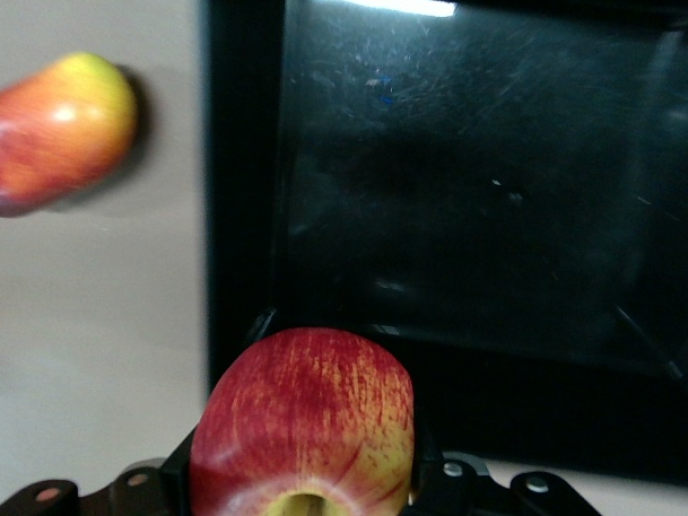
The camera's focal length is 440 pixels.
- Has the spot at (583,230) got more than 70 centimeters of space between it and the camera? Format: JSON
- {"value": false}
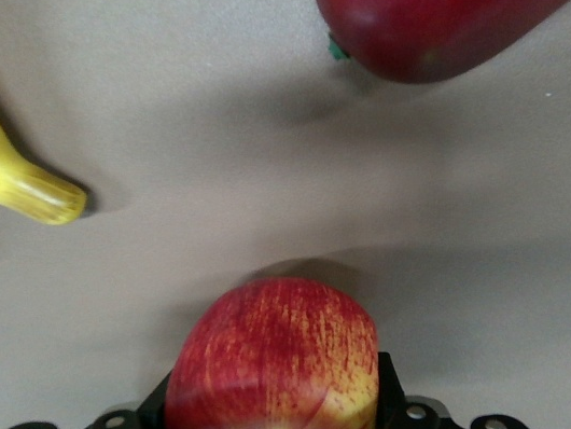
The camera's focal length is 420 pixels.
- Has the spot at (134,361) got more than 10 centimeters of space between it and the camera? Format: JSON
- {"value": true}
